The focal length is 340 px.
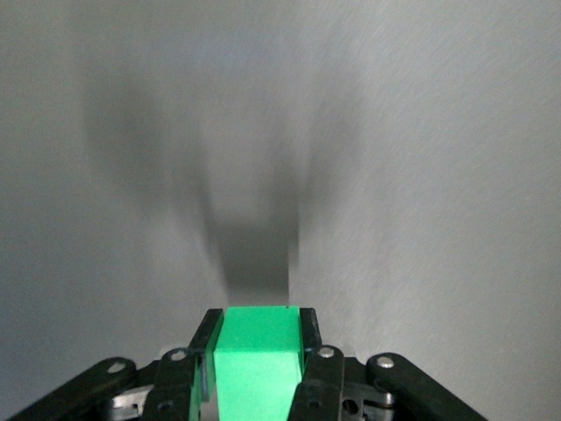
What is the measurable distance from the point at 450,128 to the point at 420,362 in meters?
0.138

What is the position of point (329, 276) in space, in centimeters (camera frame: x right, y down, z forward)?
(2.6, 3.6, 19.6)

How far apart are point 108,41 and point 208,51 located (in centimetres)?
5.1

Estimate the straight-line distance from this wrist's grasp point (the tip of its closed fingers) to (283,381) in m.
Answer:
0.037

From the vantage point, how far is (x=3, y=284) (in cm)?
21.1

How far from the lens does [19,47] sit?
0.567 feet

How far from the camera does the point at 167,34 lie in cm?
16.7

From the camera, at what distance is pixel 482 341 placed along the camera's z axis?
7.82 inches

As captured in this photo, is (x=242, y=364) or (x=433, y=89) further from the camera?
(x=433, y=89)

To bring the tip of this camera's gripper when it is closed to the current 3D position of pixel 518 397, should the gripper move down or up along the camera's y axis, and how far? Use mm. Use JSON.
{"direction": "down", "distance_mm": 50}

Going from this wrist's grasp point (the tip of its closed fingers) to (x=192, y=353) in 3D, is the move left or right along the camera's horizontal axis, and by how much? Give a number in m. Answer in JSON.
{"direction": "left", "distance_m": 0.022}

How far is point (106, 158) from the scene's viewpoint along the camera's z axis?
185 millimetres

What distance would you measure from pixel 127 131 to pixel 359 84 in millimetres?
123

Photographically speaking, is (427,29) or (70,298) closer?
(427,29)

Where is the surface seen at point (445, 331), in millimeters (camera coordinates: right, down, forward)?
(96, 69, 199)

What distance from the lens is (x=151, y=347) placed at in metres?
0.216

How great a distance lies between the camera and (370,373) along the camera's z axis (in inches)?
4.32

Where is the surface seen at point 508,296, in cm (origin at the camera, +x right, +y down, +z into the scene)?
(12.8, 4.6, 19.0)

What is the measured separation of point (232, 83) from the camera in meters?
0.171

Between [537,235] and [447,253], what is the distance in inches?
1.87

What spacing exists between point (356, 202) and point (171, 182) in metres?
0.102

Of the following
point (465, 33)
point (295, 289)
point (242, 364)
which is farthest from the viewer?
point (295, 289)

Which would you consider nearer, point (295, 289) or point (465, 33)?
point (465, 33)

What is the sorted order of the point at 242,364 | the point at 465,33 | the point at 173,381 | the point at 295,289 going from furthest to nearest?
the point at 295,289 > the point at 465,33 > the point at 242,364 > the point at 173,381

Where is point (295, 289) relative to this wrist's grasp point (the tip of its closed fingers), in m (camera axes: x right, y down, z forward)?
(0.018, -0.018, 0.035)

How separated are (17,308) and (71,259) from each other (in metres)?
0.054

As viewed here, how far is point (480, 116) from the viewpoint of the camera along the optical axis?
6.60 inches
